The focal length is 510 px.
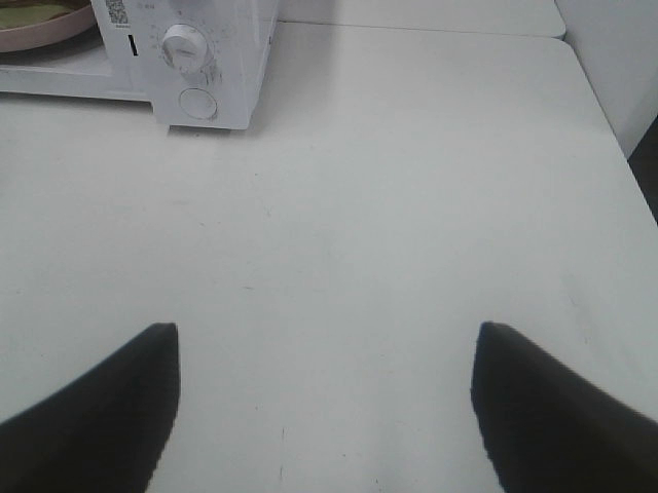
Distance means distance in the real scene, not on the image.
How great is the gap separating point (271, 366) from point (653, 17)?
0.49 meters

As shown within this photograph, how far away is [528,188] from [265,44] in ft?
1.07

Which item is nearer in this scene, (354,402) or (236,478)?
(236,478)

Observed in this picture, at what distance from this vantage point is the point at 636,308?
1.383 feet

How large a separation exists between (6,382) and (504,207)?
0.43 meters

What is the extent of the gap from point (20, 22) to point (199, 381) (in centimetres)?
42.3

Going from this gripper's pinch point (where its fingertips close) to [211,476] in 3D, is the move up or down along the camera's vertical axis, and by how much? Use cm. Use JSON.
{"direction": "down", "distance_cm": 12.8}

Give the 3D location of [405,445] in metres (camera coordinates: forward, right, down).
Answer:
(0.346, 0.051, 0.146)

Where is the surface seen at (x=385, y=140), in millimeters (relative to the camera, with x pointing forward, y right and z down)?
(543, 60, -92)

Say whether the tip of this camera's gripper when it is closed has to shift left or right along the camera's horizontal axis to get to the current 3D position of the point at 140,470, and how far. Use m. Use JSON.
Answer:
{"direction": "left", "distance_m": 0.036}

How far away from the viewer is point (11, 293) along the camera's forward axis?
0.41 metres

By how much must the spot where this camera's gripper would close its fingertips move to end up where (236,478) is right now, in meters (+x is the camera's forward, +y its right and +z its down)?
(0.211, -0.059, 0.129)

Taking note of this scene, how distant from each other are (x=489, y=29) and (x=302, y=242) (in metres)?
0.44

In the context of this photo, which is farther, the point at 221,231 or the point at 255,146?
the point at 255,146

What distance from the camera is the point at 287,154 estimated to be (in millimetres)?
522

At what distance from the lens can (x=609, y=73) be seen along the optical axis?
589mm

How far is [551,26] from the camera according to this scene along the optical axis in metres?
0.71

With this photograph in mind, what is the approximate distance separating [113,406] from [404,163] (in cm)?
45.9

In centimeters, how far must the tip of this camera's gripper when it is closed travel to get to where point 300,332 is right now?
28.1

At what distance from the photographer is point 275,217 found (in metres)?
0.47

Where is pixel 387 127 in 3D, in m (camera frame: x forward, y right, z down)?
(0.555, 0.063, -0.108)

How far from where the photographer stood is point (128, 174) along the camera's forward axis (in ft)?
1.64

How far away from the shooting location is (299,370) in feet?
1.24

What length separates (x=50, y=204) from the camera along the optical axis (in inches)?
18.55

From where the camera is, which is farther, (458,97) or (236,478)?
(458,97)

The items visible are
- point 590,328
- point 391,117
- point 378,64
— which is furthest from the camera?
point 378,64

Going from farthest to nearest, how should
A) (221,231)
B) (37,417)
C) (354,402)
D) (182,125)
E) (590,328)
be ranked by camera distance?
1. (182,125)
2. (221,231)
3. (590,328)
4. (354,402)
5. (37,417)
